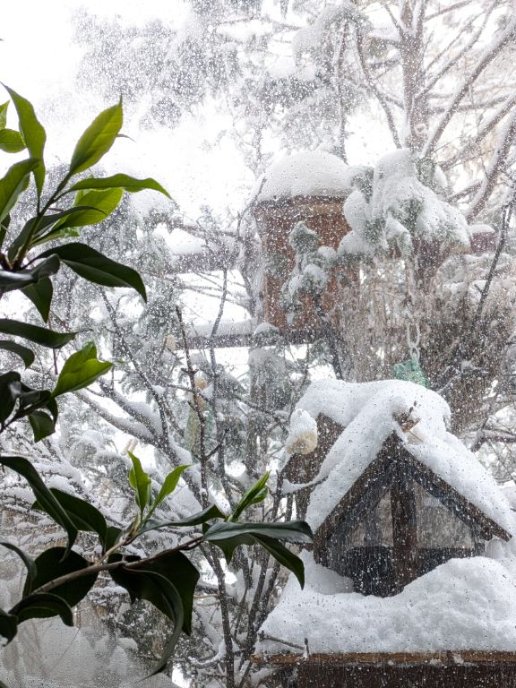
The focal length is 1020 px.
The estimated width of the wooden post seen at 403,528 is 0.1 ft.
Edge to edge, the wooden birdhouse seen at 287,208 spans 0.6 ft.
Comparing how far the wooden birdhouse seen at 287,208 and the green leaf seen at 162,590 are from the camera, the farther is the wooden birdhouse.
